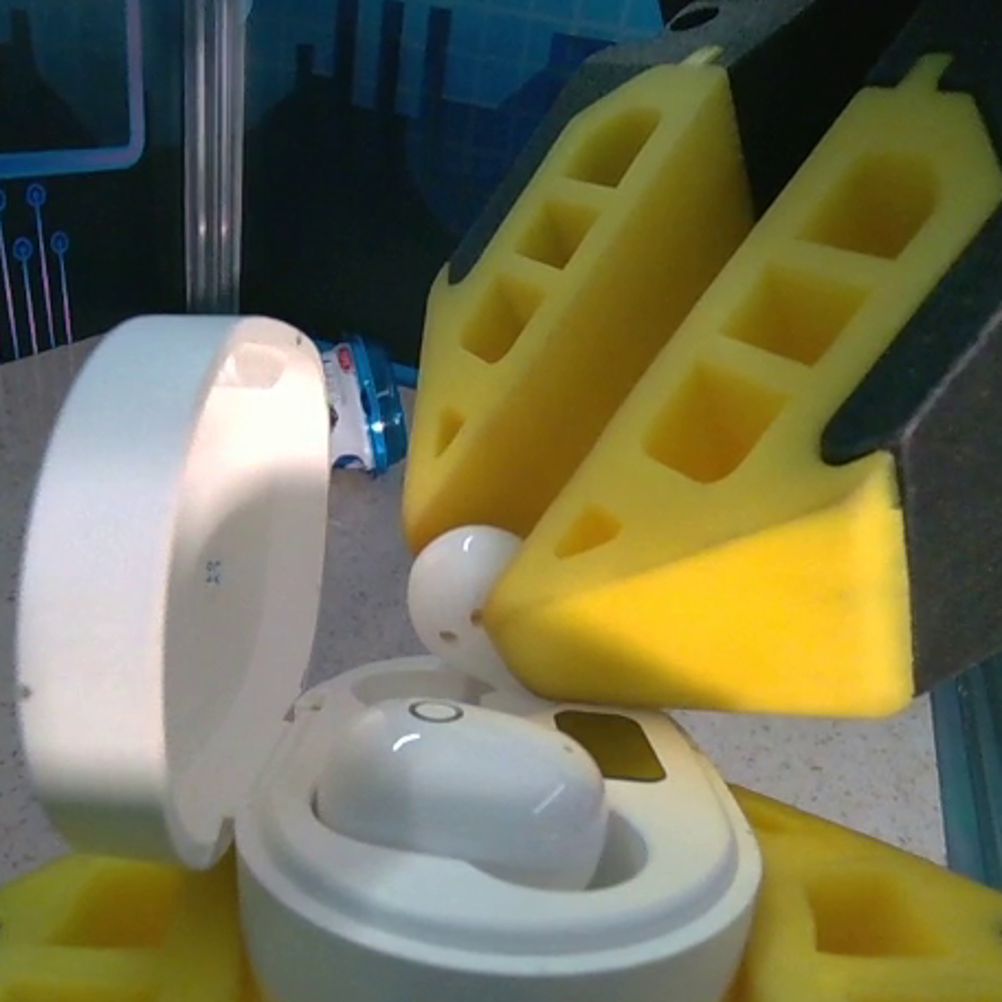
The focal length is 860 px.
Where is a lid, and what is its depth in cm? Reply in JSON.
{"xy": [205, 530], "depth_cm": 6.8}
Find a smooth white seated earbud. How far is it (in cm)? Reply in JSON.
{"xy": [444, 778], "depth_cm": 5.8}
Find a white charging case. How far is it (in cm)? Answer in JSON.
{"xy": [146, 728], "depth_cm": 4.5}
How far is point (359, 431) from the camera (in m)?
0.55
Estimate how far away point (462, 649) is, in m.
0.09
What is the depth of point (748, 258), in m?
0.08
